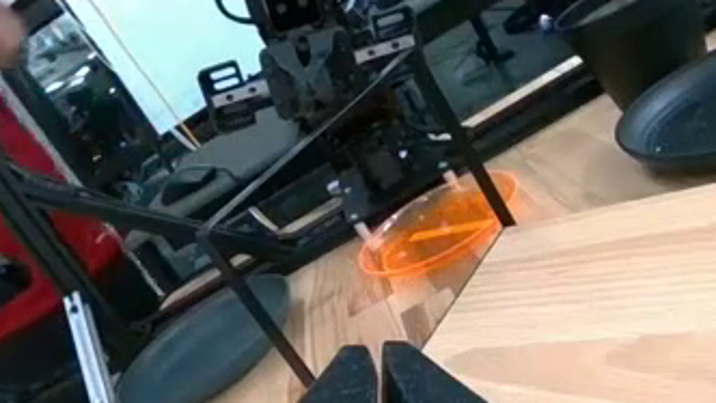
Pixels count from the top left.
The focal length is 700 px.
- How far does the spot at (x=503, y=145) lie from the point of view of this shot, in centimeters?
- Close to 76.6 centimeters.
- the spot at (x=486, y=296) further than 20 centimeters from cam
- Yes
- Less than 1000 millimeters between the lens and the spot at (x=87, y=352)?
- Yes
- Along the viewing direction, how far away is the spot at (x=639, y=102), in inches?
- Around 23.5 inches.
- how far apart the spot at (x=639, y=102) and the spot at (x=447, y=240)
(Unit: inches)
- Just about 7.6 inches.
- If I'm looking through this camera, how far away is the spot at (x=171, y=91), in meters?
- 3.586 meters from the camera.
